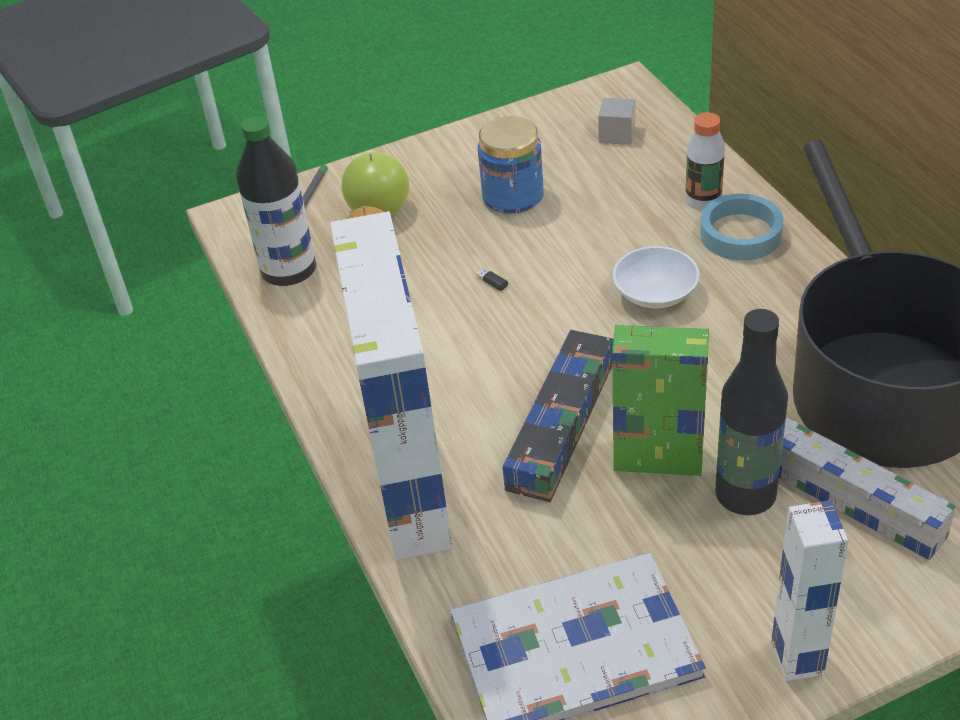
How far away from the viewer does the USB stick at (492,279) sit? 5.2 ft
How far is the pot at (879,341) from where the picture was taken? 4.8 ft
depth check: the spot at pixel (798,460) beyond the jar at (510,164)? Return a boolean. False
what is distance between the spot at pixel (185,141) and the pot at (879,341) 6.3 ft
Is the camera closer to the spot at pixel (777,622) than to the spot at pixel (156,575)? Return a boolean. True
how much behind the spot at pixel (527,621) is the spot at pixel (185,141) 5.8 ft
